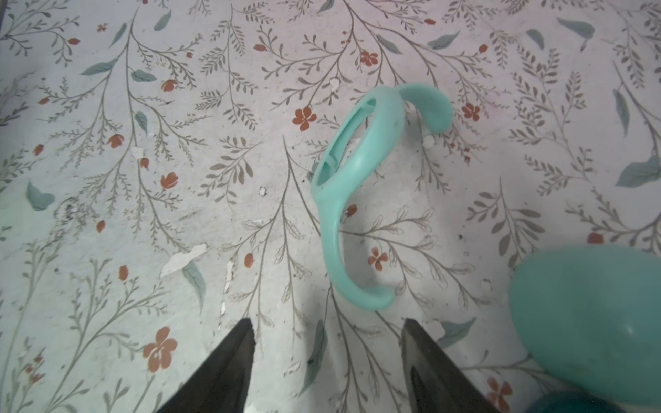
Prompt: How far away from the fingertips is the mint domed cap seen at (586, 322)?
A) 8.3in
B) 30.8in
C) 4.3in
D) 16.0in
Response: C)

